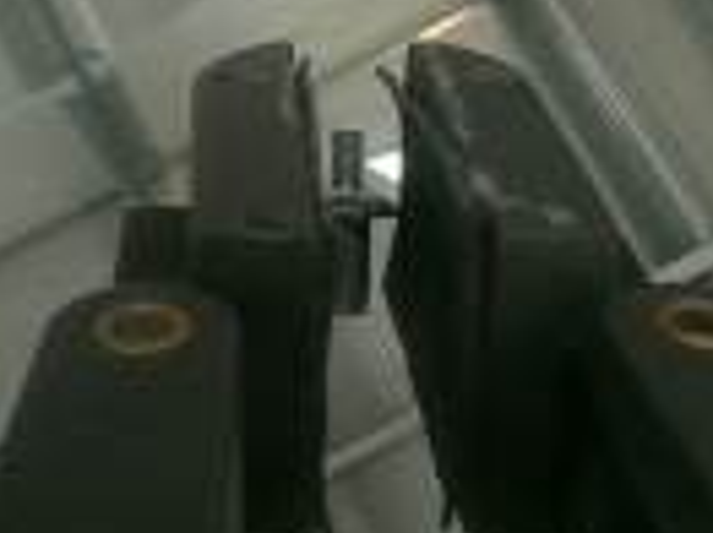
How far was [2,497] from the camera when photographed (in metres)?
0.06

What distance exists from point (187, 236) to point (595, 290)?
0.03 meters

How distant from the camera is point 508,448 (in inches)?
3.27

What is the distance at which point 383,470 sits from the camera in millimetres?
158

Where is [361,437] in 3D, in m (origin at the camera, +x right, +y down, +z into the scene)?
(0.000, 0.022, 0.159)

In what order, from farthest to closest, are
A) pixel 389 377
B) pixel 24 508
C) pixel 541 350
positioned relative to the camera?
pixel 389 377 > pixel 541 350 > pixel 24 508

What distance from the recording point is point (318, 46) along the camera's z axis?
151 millimetres

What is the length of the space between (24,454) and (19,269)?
0.339 ft

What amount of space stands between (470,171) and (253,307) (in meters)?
0.02

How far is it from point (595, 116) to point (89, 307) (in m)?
0.11

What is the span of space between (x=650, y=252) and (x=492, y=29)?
1.49 inches

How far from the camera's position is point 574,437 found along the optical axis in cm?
8.2

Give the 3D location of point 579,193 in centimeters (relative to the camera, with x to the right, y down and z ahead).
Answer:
(1.5, -0.5, 8.4)

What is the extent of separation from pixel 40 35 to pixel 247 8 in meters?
0.05

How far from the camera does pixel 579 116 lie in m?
0.17

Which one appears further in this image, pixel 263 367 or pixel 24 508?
pixel 263 367

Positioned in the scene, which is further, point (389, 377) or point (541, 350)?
point (389, 377)

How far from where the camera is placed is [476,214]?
0.266 ft

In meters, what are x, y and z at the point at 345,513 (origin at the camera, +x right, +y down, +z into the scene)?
(-0.002, 0.032, 0.157)

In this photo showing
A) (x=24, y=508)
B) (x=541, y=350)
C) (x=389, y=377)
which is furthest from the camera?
(x=389, y=377)

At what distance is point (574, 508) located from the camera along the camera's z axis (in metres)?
0.08

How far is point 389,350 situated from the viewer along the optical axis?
161mm
